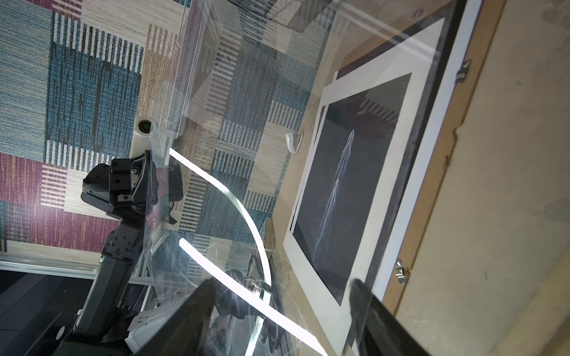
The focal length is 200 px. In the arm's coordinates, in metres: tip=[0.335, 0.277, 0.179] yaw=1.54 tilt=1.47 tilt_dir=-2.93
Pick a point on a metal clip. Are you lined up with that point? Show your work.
Metal clip: pixel (462, 73)
Going straight down, the gripper lands at: (494, 325)
Offset right in the picture: about 0.106 m (measured in the arm's xy plane; from this camera angle, the point appears left of the landing spot)
Offset up in the picture: about 0.167 m
Picture right, in the arm's axes = (cos(yaw), sin(yaw)) = (cos(1.54), sin(1.54)) = (0.031, 1.000)
Picture up, in the arm's axes = (-sin(yaw), cos(yaw)) = (-1.000, 0.031)
Move = offset right * picture right + offset up * picture up = 0.106 * (0.031, 1.000) + 0.167 * (-1.000, 0.031) = (-0.164, 0.111) m
New position = tip + move = (0.335, 0.277) + (-0.164, 0.111) = (0.171, 0.388) m
Length of the move = sqrt((-0.164)^2 + 0.111^2) = 0.198 m
Lined up (within 0.02 m)? 0.198 >= 0.02, so no
